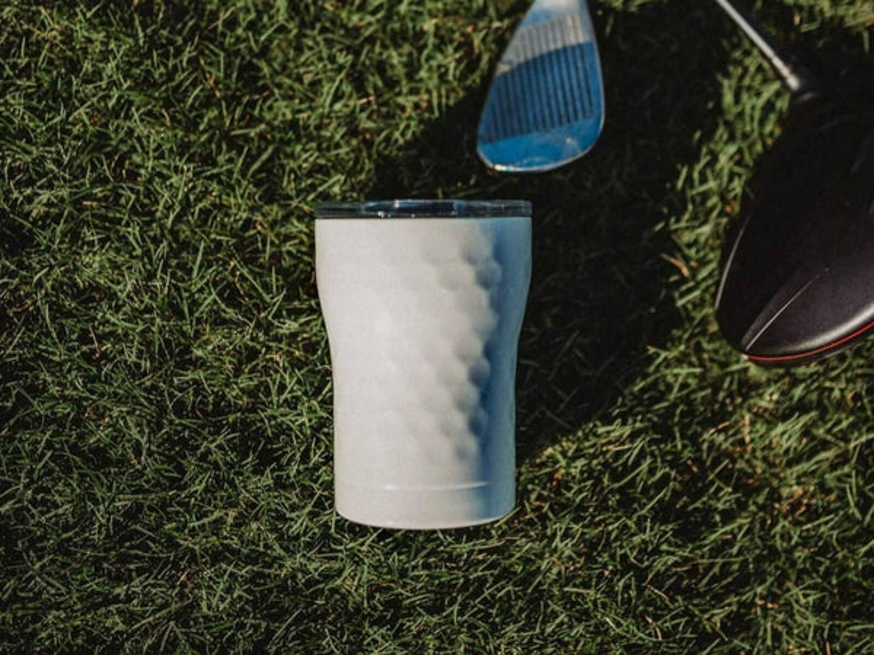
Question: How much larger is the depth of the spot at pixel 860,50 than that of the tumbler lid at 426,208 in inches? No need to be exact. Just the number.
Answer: 3

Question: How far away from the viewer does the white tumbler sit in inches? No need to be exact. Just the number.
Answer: 20

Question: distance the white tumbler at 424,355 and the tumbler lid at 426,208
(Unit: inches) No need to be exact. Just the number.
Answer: 2

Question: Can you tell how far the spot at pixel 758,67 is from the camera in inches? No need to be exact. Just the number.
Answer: 23

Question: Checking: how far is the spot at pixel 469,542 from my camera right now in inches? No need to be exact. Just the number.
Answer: 23

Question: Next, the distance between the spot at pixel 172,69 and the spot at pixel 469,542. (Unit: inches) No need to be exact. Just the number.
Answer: 10

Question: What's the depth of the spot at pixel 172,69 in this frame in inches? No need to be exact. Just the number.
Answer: 23

